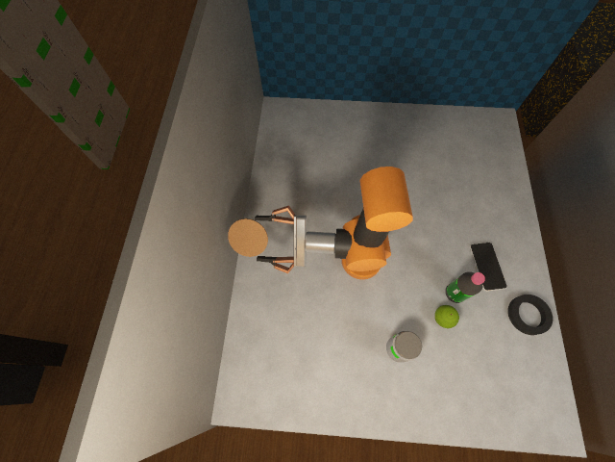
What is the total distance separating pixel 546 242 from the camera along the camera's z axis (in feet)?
4.621

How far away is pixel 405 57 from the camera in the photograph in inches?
46.44

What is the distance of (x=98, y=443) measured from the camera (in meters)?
0.443

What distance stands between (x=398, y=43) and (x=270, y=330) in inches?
38.97

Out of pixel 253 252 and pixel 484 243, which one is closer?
pixel 253 252

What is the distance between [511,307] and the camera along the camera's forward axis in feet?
3.375

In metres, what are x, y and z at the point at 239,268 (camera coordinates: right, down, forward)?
(-0.215, 0.117, 1.111)

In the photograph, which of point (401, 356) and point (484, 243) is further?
point (484, 243)

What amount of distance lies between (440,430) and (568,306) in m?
0.723

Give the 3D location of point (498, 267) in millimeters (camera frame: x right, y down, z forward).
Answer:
(594, 112, 1092)

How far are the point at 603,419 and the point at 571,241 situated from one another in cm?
57.5

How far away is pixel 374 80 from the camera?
1.278 m

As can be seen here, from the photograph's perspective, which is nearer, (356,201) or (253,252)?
(253,252)

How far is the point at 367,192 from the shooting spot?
72.7 centimetres

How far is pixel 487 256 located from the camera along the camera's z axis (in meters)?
1.106

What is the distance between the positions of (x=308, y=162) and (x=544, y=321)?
0.886 meters

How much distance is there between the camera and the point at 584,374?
1.166 meters
